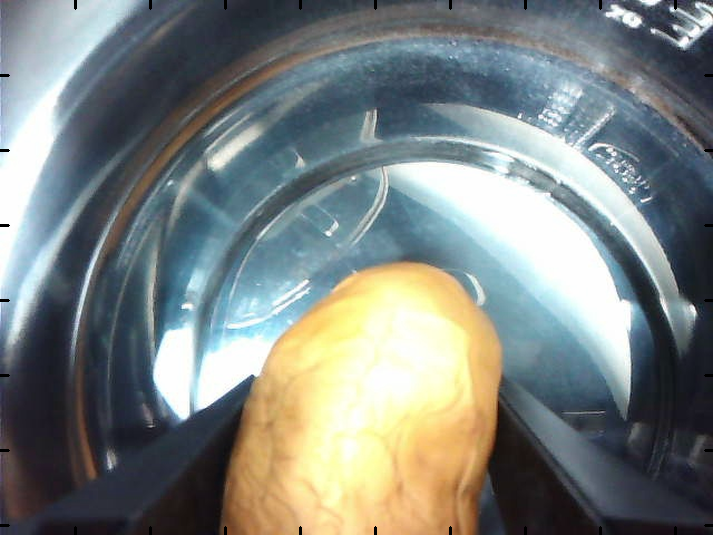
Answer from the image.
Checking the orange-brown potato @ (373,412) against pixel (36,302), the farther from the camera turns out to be pixel (36,302).
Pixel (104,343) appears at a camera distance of 14.0 centimetres.
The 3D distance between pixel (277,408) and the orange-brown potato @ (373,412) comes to 1.6 centimetres.
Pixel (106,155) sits 12.2 centimetres from the camera.
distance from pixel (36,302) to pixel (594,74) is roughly 14.4 centimetres
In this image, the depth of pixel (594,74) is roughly 11.8 centimetres.
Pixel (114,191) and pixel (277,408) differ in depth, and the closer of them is pixel (277,408).
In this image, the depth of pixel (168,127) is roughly 12.8 centimetres.
